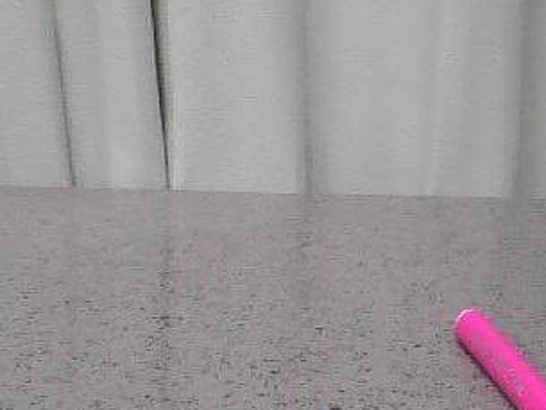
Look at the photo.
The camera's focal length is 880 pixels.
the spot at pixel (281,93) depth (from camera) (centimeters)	65.2
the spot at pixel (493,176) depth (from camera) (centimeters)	66.4
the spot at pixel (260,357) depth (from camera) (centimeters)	39.7
